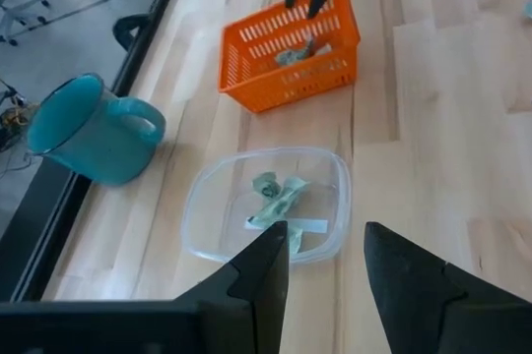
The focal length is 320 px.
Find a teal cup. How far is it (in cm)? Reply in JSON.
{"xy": [95, 131], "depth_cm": 33.7}
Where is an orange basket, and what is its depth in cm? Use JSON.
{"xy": [263, 85], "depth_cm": 32.7}
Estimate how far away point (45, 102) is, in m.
0.37
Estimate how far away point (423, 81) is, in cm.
31.4
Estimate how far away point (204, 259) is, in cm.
31.0
